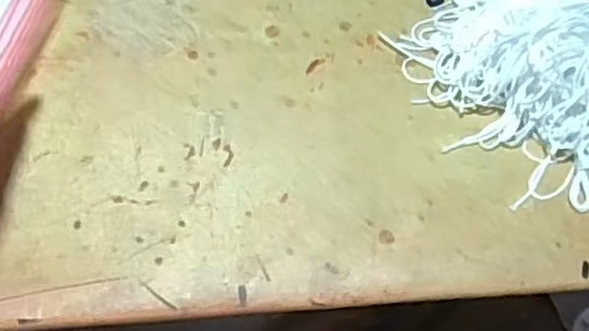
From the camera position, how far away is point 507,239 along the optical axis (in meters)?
0.307

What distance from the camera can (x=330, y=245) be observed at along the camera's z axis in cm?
31.1

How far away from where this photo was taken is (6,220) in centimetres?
32.2

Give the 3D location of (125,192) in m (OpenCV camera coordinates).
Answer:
(-0.076, 0.012, 0.324)

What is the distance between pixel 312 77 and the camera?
1.113 feet

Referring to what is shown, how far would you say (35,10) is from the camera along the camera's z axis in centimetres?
34.6

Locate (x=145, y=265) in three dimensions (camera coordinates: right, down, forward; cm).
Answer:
(-6.4, 4.3, 31.2)

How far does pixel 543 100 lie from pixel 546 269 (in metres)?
0.076

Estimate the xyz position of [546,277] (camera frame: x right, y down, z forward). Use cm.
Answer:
(11.3, 5.0, 30.2)

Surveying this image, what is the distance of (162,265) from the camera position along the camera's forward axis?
0.312 metres

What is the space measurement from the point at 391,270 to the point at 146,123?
0.441ft

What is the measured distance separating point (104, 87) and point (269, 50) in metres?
0.082

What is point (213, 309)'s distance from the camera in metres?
0.306

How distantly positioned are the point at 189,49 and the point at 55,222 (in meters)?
0.102

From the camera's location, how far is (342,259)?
1.012ft

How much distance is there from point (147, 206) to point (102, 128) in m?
0.045

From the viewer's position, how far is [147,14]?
35.2 cm
